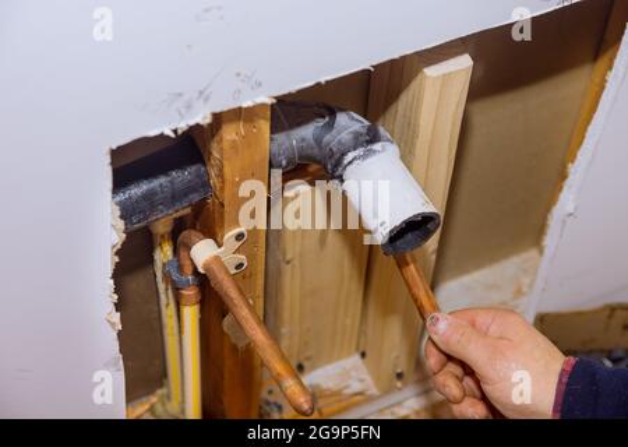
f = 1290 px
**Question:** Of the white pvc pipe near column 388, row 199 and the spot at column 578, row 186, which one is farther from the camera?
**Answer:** spot at column 578, row 186

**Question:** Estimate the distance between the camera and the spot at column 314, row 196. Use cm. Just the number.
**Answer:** 114.1

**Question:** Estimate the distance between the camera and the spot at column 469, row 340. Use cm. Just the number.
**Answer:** 105.6

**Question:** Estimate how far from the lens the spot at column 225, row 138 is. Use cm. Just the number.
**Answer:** 97.5

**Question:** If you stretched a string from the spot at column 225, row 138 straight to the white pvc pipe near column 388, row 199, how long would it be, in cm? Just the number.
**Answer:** 13.5

